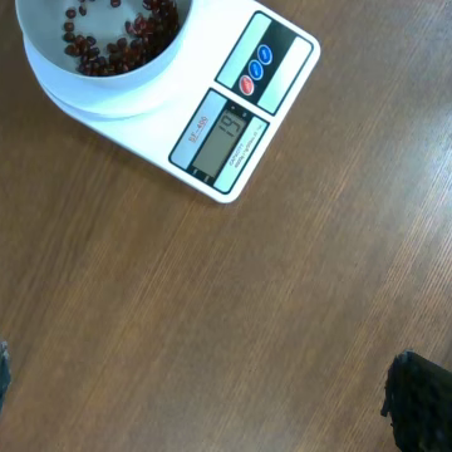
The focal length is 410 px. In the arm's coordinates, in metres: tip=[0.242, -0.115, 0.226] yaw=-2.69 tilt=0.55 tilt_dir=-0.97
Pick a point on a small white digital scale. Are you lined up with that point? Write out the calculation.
Small white digital scale: at (219, 99)
Spot straight below the gripper: (227, 295)
Error right in the image ≈ -0.007 m
Error up in the image ≈ 0.155 m
Image right, in the arm's axes = (cos(yaw), sin(yaw)) = (cos(-2.69), sin(-2.69)) = (-0.900, -0.436)
Image up, in the arm's axes = (-sin(yaw), cos(yaw)) = (0.436, -0.900)
Move = error right × image right + error up × image up = -0.007 × (-0.900, -0.436) + 0.155 × (0.436, -0.900) = (0.074, -0.136) m
New position = tip + move = (0.242, -0.115) + (0.074, -0.136) = (0.316, -0.251) m
Length of the move = √(0.074² + (-0.136)²) = 0.155 m
Lined up (within 0.02 m)? 0.155 ≥ 0.02, so no
